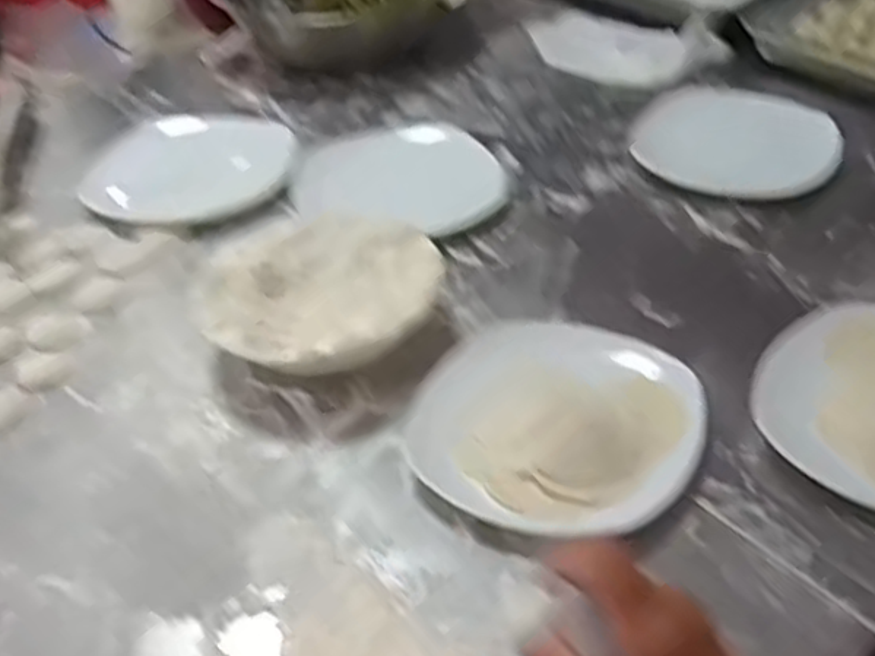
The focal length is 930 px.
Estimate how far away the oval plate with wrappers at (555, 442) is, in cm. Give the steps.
Edge pixels: (404, 428), (707, 428)
True span ≈ 19.9 cm
Span in the image = 707 - 404 = 303 px
Depth = focal length × true span / span in the image = 930 × 19.9 / 303 = 61.1 cm
